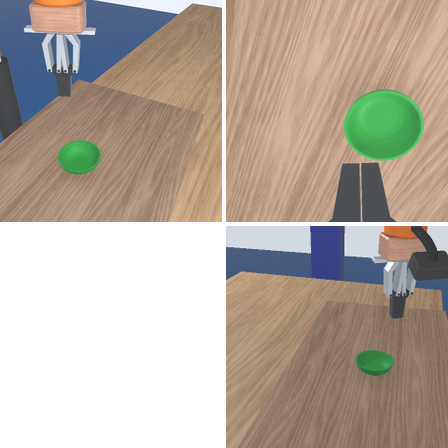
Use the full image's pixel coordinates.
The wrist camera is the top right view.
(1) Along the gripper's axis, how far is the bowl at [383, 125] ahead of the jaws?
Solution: About 0.142 metres along the axis.
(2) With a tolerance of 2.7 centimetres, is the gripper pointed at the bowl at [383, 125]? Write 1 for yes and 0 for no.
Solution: 0
